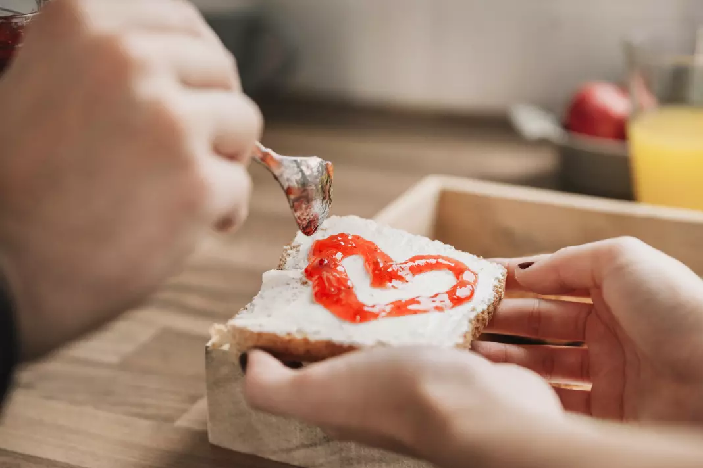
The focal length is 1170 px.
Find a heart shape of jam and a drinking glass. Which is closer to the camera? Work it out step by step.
Heart shape of jam: at (380, 277), depth ≈ 52.6 cm
Drinking glass: at (684, 114), depth ≈ 74.6 cm
Depths: 52.6 < 74.6
Closer to the camera: heart shape of jam
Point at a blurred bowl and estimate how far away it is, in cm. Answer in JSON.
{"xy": [579, 154], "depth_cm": 76.8}
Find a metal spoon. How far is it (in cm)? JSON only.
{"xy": [301, 185], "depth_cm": 50.8}
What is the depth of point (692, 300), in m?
0.499
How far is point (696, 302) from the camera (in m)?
0.498
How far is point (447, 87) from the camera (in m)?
0.936
